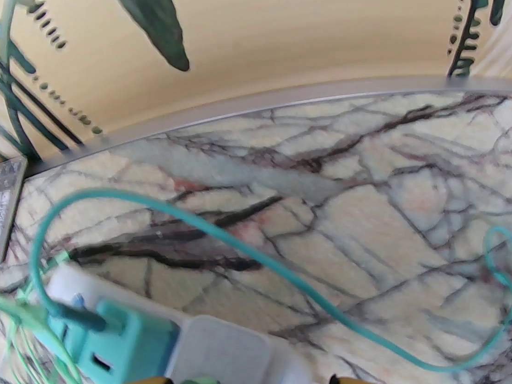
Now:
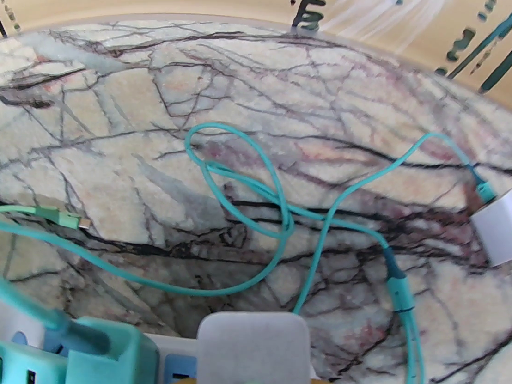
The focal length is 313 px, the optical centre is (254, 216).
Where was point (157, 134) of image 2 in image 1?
[432, 276]
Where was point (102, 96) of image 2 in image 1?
[338, 239]
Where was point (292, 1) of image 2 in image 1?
[449, 50]
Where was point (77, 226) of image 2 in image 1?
out of view
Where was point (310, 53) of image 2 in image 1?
[496, 117]
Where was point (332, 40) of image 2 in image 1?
[495, 91]
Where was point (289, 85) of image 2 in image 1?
[504, 170]
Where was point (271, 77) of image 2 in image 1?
[489, 165]
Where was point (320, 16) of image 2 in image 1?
[472, 60]
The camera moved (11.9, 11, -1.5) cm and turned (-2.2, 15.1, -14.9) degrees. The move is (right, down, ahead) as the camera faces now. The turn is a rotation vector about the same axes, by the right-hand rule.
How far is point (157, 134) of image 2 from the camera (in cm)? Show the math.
Match in image 1: (432, 276)
Lens distortion: too large to triangulate
Estimated depth ≈ 20.5 cm
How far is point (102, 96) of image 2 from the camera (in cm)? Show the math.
Match in image 1: (338, 239)
Lens distortion: too large to triangulate
Estimated depth ≈ 21.2 cm
